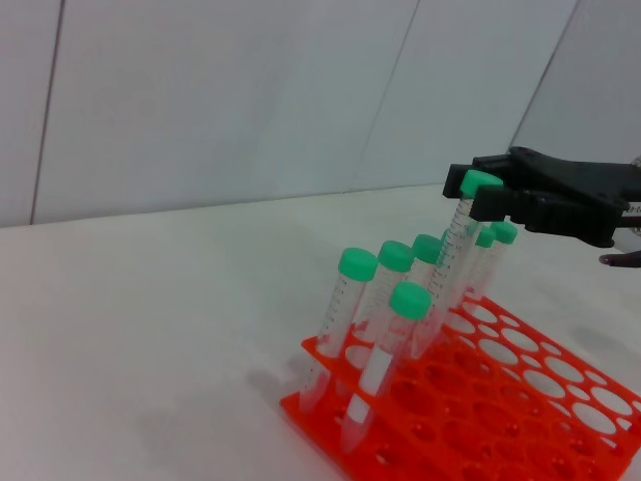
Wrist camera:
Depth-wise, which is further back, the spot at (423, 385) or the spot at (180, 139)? The spot at (180, 139)
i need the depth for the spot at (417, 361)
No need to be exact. 40 centimetres
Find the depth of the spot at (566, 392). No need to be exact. 42 centimetres
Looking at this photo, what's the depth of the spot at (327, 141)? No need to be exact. 71 centimetres
